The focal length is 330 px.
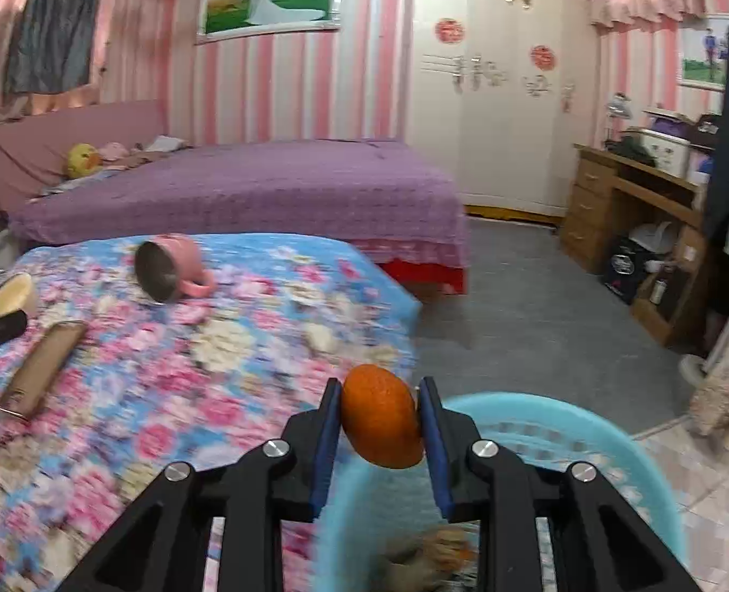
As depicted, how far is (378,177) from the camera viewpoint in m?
1.02

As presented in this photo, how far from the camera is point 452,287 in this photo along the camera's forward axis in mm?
1108

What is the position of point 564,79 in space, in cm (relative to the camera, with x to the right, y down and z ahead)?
(153.9, -170.7, 183.7)

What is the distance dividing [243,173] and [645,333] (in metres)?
1.86

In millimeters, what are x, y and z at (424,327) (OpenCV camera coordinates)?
(212, 113, 1168)

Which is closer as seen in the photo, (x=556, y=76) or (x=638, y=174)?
(x=638, y=174)

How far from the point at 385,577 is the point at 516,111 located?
265.2cm

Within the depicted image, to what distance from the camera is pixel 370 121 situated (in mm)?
2618

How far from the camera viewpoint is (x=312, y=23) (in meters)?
2.11

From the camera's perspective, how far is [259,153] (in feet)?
5.12

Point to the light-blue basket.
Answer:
[647,471]

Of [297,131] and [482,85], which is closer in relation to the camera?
[482,85]

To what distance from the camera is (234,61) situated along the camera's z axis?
2.25m

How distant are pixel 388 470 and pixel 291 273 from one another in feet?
0.84

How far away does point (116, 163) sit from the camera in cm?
166.0

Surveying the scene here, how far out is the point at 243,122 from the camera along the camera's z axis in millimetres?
2558

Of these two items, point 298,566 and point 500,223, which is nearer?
point 298,566

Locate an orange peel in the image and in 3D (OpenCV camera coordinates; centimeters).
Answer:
(382, 416), at (0.6, 4.0, 10.7)

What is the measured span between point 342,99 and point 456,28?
116.6 cm
